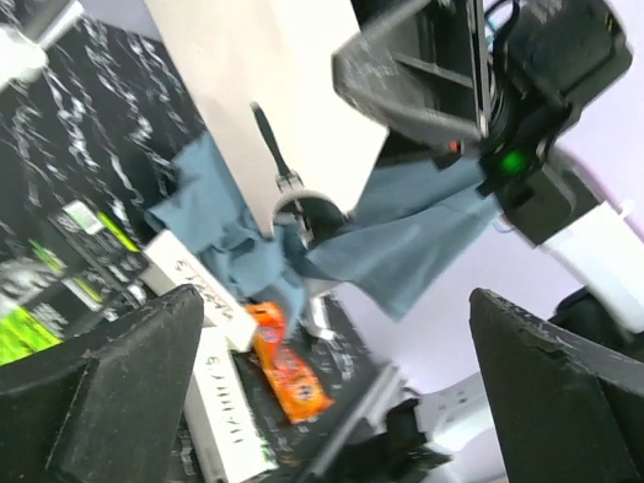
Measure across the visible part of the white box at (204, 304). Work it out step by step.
Physical span: about 17.0 cm
Edge pixels: (146, 246), (249, 348)
Span in pixels = sqrt((249 - 146)^2 + (348 - 246)^2) = 145 px
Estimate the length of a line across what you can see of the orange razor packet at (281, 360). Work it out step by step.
Physical span: about 16.8 cm
Edge pixels: (250, 306), (313, 415)
Span in pixels = sqrt((313 - 250)^2 + (415 - 306)^2) = 126 px
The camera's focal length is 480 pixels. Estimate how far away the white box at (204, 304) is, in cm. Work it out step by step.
Distance from the camera = focal length * physical span / span in pixels = 480 * 17.0 / 145 = 56.3 cm
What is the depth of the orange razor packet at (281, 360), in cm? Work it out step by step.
Distance from the camera = focal length * physical span / span in pixels = 480 * 16.8 / 126 = 64.0 cm
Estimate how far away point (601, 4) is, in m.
0.25
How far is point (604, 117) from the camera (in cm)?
75.4
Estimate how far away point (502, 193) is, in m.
0.31
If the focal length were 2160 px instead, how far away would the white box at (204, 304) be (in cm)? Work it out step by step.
Distance from the camera = focal length * physical span / span in pixels = 2160 * 17.0 / 145 = 253.2 cm
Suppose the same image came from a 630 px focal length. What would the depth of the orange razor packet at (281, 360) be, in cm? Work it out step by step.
Distance from the camera = focal length * physical span / span in pixels = 630 * 16.8 / 126 = 84.0 cm
